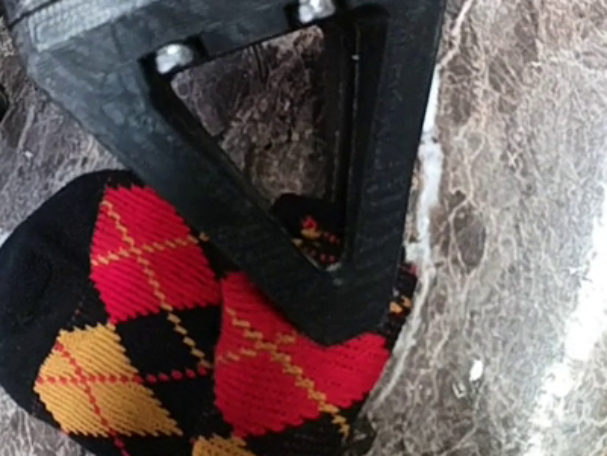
For this photo, is the spot at (208, 44) or the spot at (298, 106) closer to the camera?

the spot at (208, 44)

Distance of the spot at (230, 255) relative to the spot at (563, 340)?

8.4 cm

how far away is the spot at (563, 340) from the camera in this shot

11.5 cm

How far does the camera sit from the spot at (382, 231)?

9.1 cm

Between the spot at (604, 346) and the spot at (344, 324), what's the distance?

6.8 cm

between the spot at (604, 346) and the spot at (230, 255) which is further from camera

the spot at (604, 346)

Does the spot at (344, 324) fall at a range of less than 6 cm from the camera?

no

